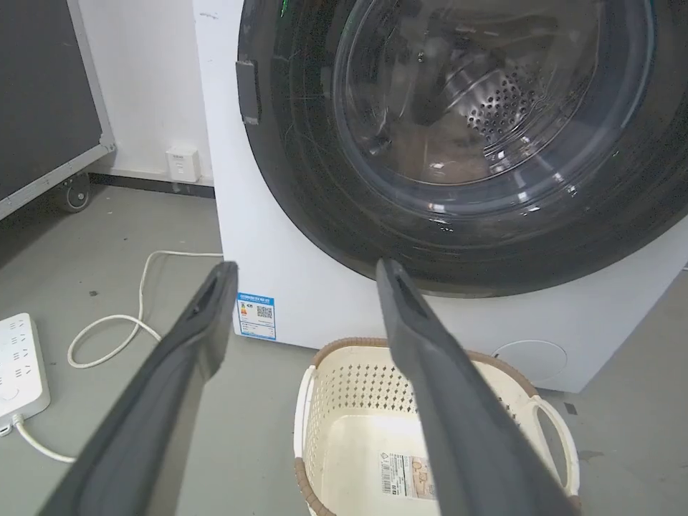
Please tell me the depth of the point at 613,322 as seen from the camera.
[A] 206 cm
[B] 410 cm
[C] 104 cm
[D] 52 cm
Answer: D
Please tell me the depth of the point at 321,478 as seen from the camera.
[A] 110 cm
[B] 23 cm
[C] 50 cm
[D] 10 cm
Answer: C
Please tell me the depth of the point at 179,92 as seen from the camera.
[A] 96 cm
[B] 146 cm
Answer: A
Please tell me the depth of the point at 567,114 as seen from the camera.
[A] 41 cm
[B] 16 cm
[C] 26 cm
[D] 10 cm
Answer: A
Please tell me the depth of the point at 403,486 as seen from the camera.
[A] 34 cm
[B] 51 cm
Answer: B
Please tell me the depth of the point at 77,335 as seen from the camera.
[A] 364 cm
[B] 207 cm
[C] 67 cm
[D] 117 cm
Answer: C
